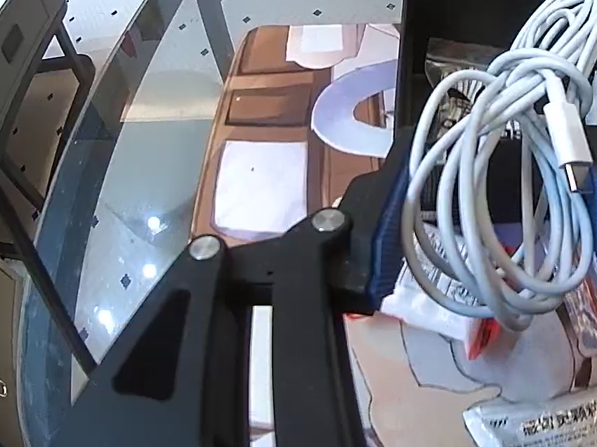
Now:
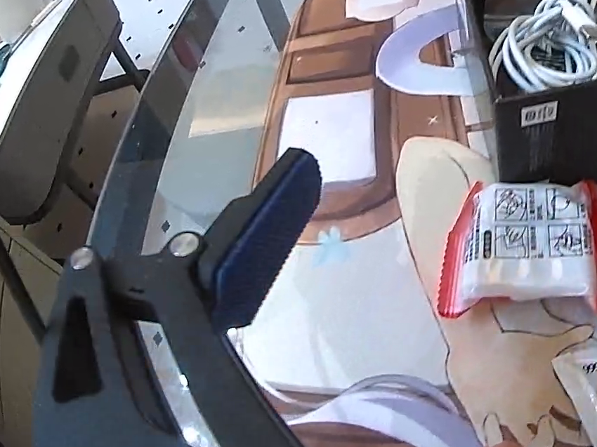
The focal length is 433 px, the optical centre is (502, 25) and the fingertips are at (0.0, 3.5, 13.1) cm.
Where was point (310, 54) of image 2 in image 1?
[249, 95]
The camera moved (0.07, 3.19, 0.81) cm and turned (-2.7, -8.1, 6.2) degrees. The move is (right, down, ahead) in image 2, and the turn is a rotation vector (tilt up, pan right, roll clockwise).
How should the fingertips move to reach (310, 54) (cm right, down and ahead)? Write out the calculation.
In image 1: (249, 95)
Lens distortion: too large to triangulate
Estimated depth ≈ 27.1 cm
Right of the camera ≈ -13.0 cm
Down from the camera ≈ 1.9 cm
From the fingertips = (right, down, depth) − fingertips = (-13.0, 1.9, 27.1) − (0.0, 3.5, 13.1) = (-13.0, -1.6, 14.0) cm
Would the fingertips close on that exact spot? no
